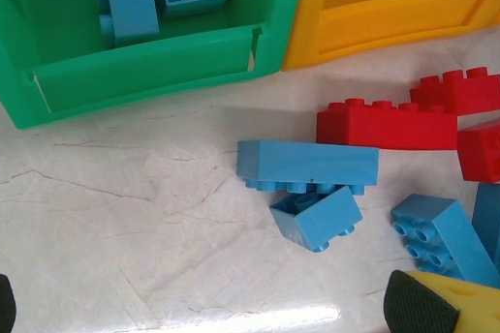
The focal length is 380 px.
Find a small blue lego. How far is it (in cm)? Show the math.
Pixel: (312, 218)
Edges: (282, 234), (353, 199)
Size in pixels = sqrt((353 - 282)**2 + (234 - 199)**2) = 79 px
Real size ~ 4.1 cm
Depth = focal length * real size / size in pixels = 380 * 4.1 / 79 = 19.7 cm
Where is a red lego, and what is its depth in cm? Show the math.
Pixel: (476, 94)
Edges: (454, 71), (460, 114)
Size in pixels = sqrt((460 - 454)**2 + (114 - 71)**2) = 43 px
Real size ~ 2.4 cm
Depth = focal length * real size / size in pixels = 380 * 2.4 / 43 = 21.2 cm
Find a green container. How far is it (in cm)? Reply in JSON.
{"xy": [37, 42], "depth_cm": 18.2}
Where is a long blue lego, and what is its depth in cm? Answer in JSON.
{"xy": [435, 226], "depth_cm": 19.4}
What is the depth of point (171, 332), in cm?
19.8
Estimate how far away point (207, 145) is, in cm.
20.2
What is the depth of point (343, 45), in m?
0.177
